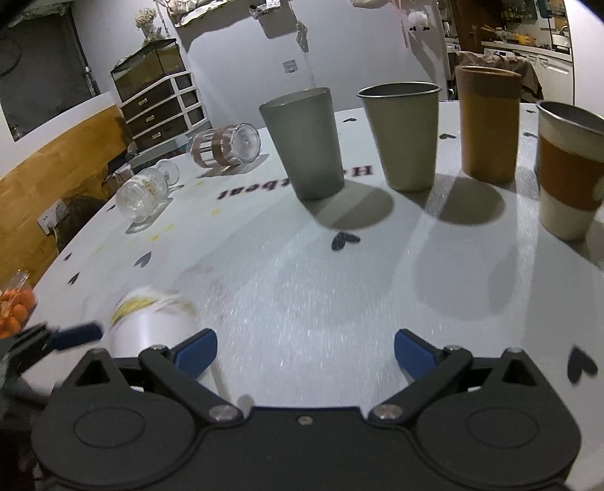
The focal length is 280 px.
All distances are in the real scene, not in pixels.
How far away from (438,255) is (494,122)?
0.496 ft

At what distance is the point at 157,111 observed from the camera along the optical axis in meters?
0.96

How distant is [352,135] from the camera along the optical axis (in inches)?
16.93

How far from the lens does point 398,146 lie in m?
0.23

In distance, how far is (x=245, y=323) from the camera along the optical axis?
195 millimetres

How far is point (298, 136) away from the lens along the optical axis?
0.823 ft

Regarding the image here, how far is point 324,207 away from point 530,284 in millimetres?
204

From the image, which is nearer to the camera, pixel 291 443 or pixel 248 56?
pixel 291 443

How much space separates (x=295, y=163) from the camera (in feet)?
0.90

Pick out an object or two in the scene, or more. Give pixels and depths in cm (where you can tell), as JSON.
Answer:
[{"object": "brown cup", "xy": [489, 125], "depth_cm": 20.5}, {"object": "sleeved paper cup", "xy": [570, 174]}, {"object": "metal cup", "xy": [402, 136], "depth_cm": 22.3}, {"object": "grey tumbler", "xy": [302, 144], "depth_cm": 25.6}]

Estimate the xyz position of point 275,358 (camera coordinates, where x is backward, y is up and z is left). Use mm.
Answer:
(-167, -60, 20)

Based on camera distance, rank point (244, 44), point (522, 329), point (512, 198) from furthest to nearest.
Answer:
point (244, 44) > point (512, 198) > point (522, 329)

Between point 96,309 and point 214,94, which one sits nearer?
point 96,309

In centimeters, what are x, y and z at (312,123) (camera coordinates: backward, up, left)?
(-24.1, 13.0, -0.3)

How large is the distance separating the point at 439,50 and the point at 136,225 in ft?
3.97

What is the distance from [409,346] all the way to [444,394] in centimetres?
4.6

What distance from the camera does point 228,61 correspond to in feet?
3.21

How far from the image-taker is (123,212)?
0.39 metres
